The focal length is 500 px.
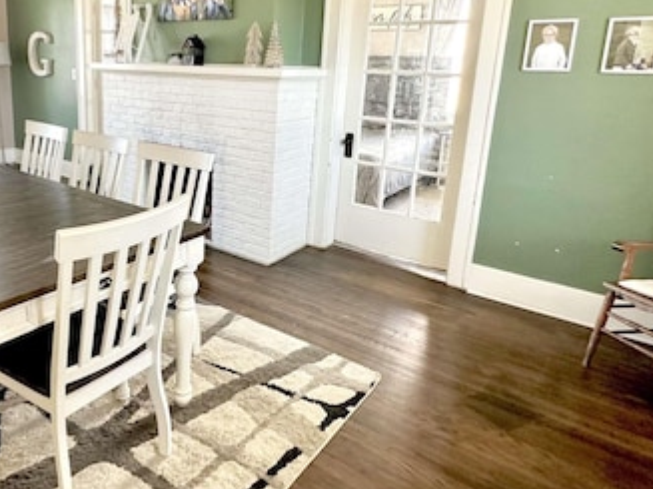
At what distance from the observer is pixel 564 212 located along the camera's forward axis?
3.06 meters

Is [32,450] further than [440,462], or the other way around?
[440,462]

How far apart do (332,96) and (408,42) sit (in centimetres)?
59

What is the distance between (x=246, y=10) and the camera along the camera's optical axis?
314 cm

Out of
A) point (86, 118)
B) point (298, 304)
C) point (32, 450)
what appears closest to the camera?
point (32, 450)

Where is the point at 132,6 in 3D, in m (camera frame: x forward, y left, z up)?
(3.50, 1.53, 1.89)

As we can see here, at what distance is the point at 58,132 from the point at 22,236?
119 cm

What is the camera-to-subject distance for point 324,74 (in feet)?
11.1

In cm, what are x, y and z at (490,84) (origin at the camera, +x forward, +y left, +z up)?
(301, -87, 93)

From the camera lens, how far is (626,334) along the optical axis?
119 inches

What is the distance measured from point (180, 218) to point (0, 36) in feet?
17.6

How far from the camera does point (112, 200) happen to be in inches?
79.6

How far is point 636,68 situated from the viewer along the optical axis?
2.74 m

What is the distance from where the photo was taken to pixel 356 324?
9.33ft

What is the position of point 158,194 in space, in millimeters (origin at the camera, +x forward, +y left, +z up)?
(2470, 887, 264)

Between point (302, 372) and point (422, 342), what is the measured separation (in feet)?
2.32

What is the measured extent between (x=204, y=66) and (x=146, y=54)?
786mm

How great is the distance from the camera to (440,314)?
3.08 meters

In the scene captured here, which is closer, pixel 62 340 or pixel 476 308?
pixel 62 340

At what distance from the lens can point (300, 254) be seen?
366 centimetres

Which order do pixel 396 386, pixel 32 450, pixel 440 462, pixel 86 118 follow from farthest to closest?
pixel 86 118, pixel 396 386, pixel 440 462, pixel 32 450

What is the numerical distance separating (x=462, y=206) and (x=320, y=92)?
1179 millimetres

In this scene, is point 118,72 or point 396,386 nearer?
point 396,386
